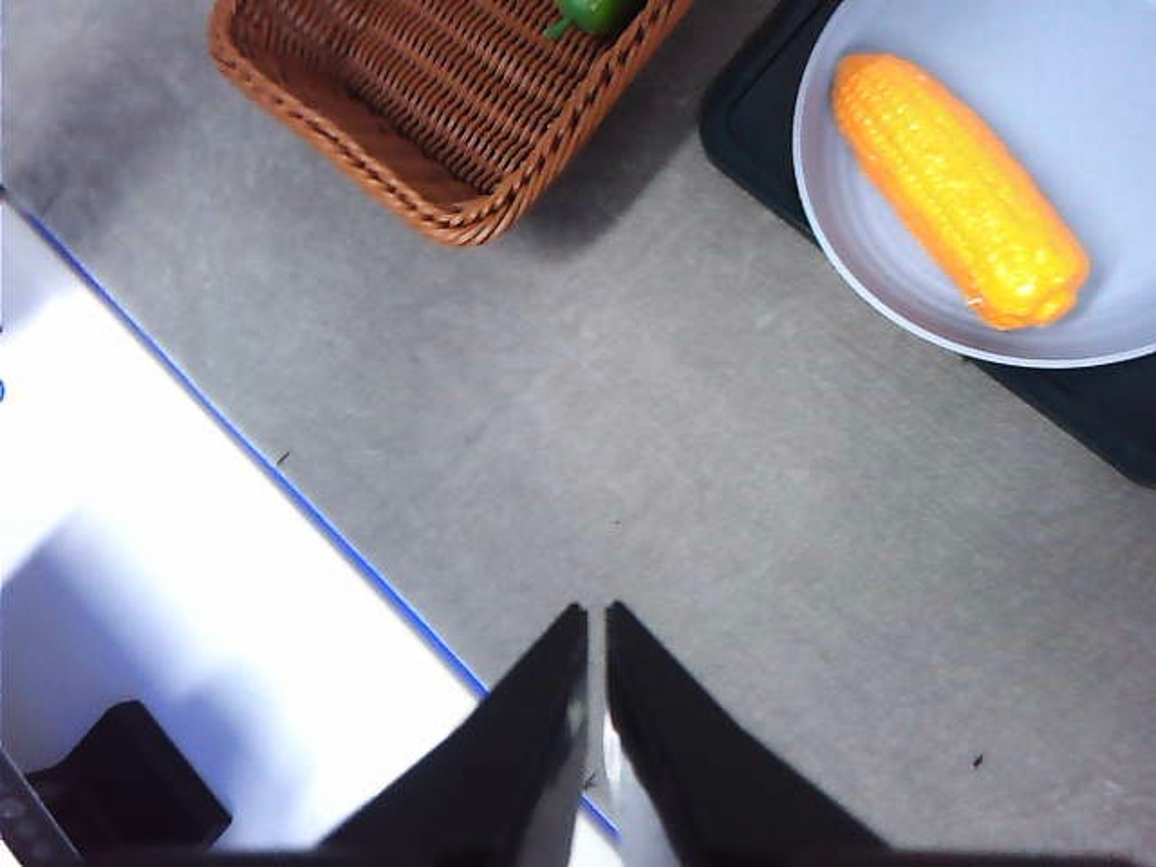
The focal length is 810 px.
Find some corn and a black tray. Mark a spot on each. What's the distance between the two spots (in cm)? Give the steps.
Corn: at (972, 206), depth ≈ 30.9 cm
Black tray: at (1106, 405), depth ≈ 33.1 cm
Difference across the image ≈ 9.8 cm
Depth difference = 33.1 - 30.9 = 2.2 cm
Distance = √(difference across the image² + depth difference²) = √(9.8² + 2.2²) = 10.0 cm
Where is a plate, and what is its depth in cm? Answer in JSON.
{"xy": [1057, 73], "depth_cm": 35.0}
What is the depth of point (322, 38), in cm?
42.5
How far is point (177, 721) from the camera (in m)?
0.410
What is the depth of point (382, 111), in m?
0.420
